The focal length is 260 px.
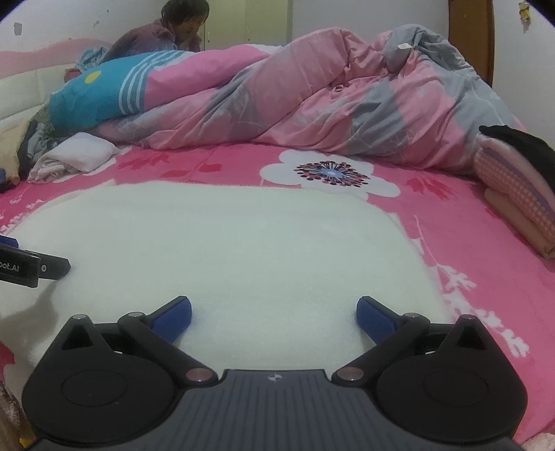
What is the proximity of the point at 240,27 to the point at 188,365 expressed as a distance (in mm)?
2429

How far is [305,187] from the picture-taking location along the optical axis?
1.283 feet

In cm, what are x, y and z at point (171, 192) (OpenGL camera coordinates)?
(-12.1, 5.3, -28.2)

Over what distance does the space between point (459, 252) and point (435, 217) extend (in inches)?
3.64

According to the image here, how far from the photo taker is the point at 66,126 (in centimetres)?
56.4

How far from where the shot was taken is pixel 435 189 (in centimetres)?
43.0

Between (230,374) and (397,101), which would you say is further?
(397,101)

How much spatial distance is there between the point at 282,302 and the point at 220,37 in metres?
2.38

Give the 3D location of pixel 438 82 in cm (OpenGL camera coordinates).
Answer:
(41.4, 39.1, -46.7)

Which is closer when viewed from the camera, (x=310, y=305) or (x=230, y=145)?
(x=310, y=305)

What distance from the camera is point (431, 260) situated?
0.23 metres

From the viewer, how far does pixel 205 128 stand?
53.1cm

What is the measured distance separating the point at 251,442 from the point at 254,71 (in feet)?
2.07

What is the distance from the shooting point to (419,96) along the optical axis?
45.5 cm

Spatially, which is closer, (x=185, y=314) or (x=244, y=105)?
(x=185, y=314)

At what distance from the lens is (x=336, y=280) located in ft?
0.49

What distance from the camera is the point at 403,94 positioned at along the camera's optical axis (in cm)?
46.0

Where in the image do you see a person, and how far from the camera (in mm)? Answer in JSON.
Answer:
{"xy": [166, 31], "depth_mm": 795}
